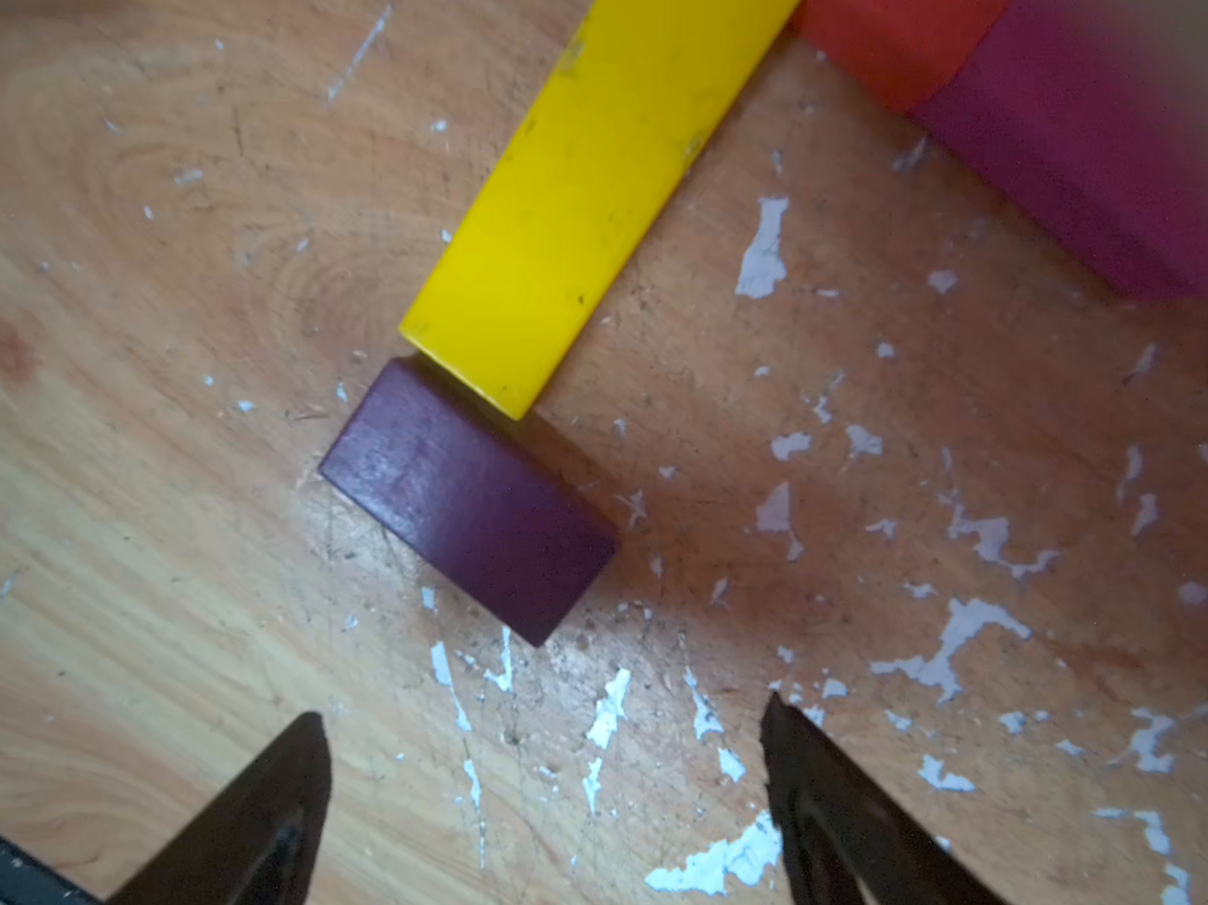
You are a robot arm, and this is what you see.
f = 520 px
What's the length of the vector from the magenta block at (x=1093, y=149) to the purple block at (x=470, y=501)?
Estimated: 130 mm.
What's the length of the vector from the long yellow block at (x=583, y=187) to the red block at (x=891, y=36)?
Estimated: 59 mm.
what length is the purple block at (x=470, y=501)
I make the purple block at (x=470, y=501) about 59 mm.
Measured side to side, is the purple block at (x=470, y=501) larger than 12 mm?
Yes
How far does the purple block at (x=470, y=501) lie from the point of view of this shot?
It's 110 mm away.
